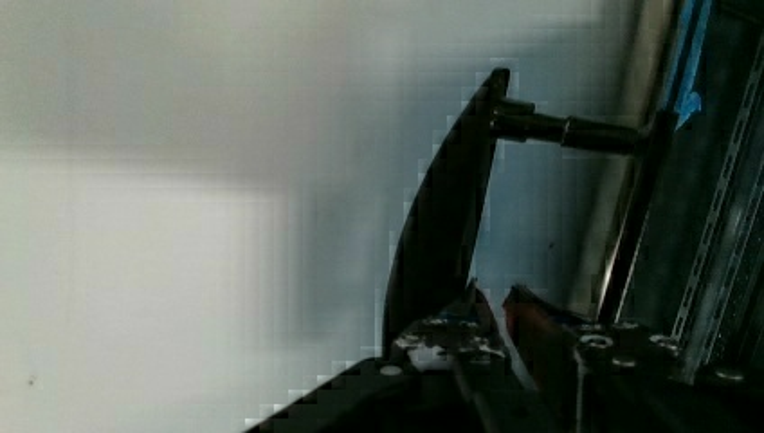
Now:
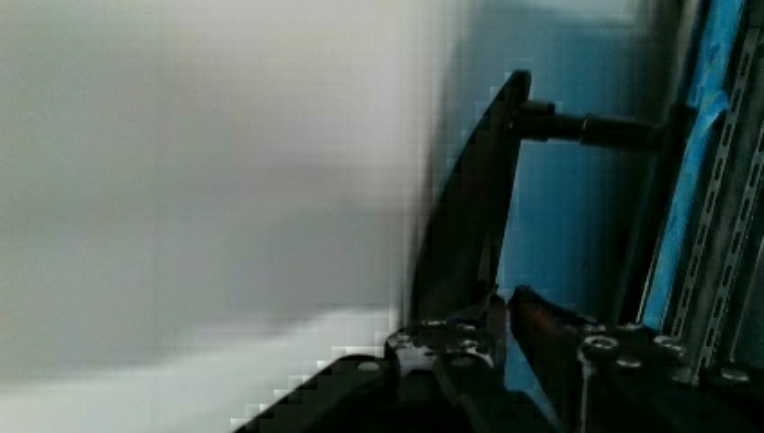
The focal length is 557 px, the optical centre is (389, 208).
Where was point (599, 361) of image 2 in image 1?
on the gripper
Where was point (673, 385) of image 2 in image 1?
on the gripper
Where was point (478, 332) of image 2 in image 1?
on the gripper
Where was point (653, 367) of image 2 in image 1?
on the gripper
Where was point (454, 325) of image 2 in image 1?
on the gripper
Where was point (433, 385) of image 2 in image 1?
on the gripper
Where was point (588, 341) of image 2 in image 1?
on the gripper
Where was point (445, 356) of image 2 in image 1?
on the gripper
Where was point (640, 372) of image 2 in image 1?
on the gripper
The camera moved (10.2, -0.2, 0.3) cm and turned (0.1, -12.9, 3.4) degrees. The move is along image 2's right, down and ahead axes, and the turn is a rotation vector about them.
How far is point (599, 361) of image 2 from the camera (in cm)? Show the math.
In image 1: it moves with the camera, so can't triangulate
Depth by eye ~ 12.1 cm
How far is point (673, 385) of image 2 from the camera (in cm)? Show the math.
In image 1: it moves with the camera, so can't triangulate
Depth by eye ~ 10.1 cm
